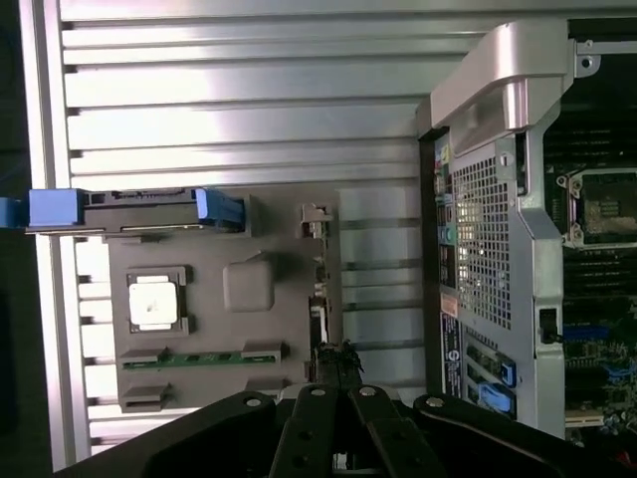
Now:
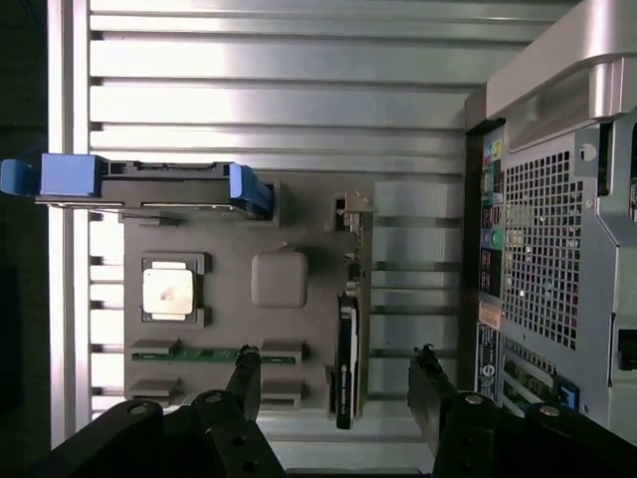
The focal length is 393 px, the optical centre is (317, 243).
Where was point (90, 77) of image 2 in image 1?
[67, 108]
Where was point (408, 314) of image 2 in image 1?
[378, 309]
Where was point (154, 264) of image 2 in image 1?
[139, 279]
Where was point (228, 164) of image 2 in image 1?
[194, 189]
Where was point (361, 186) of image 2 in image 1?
[326, 195]
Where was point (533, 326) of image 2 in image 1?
[481, 312]
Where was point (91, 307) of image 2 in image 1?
[81, 323]
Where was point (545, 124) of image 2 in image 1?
[482, 131]
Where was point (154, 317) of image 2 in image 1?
[142, 328]
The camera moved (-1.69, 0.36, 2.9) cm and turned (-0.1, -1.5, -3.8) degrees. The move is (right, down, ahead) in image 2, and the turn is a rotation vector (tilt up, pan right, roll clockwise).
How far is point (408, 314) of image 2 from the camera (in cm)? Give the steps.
In image 1: (378, 309)
Lens distortion: small
With the camera's turn undone = (378, 309) rotated by (0.1, 1.5, 3.8) degrees = (384, 313)
Parallax in x = 384 − 408 = -24 px
Pixels from centre = 384 − 317 = 67 px
Depth = (focal length × move right − pixels from centre × move ahead) / parallax = (393 × (-1.69) − 67 × 2.9) / (-24) = (-664.17 − 194.3) / (-24) = -858.47 / (-24) = 35.8 cm
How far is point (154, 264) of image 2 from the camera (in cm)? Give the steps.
In image 1: (139, 279)
Lens distortion: small
With the camera's turn undone = (139, 279) rotated by (0.1, 1.5, 3.8) degrees = (149, 267)
Parallax in x = 149 − 154 = -5 px, too small to triangulate
Estimated depth ≈ 33.3 cm
